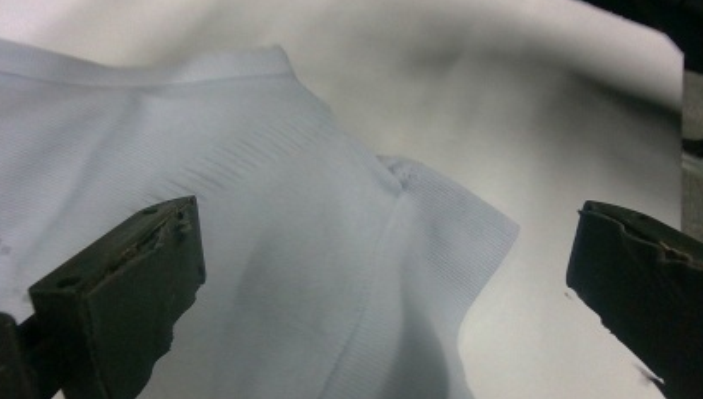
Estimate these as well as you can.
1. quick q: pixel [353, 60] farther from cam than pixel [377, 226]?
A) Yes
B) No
A
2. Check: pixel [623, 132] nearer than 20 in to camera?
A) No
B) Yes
B
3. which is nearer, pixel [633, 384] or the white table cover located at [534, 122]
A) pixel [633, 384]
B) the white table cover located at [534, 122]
A
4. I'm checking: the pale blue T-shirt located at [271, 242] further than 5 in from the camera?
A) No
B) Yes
B
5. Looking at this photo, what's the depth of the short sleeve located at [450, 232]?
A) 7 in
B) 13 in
A
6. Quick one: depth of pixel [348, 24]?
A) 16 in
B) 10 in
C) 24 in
B
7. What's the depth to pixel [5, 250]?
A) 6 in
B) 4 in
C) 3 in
A
